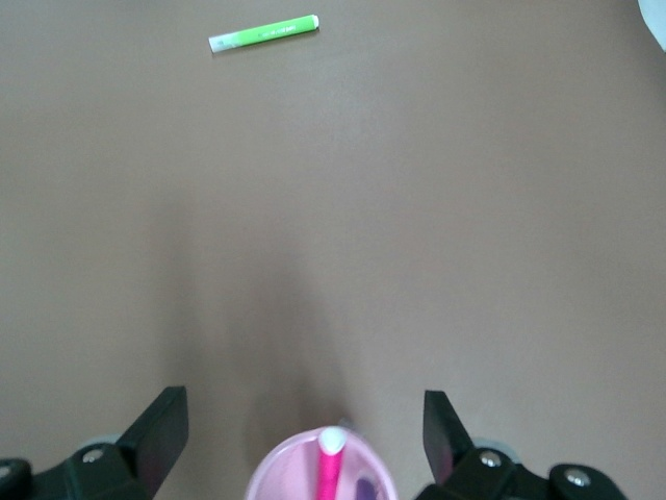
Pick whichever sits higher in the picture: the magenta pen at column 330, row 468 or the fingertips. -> In the picture, the fingertips appear higher than the magenta pen at column 330, row 468.
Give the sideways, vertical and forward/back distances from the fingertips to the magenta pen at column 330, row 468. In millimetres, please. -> The move is 8 millimetres to the right, 87 millimetres down and 79 millimetres forward.
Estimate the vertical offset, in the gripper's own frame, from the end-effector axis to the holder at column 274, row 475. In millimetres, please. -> For the arm to point straight at the holder at column 274, row 475, its up/down shift in the end effector's frame is 91 millimetres down.
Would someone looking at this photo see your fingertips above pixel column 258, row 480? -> Yes.
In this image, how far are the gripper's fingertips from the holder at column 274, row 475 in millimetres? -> Distance is 124 millimetres.
